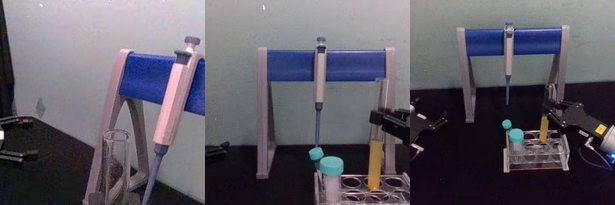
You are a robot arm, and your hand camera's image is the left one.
The scene depth at the tube at (x=115, y=178) is 132 millimeters.
The scene depth at the surface at (x=128, y=14) is 541 millimeters.
The scene depth at the surface at (x=73, y=57) is 710 millimeters.
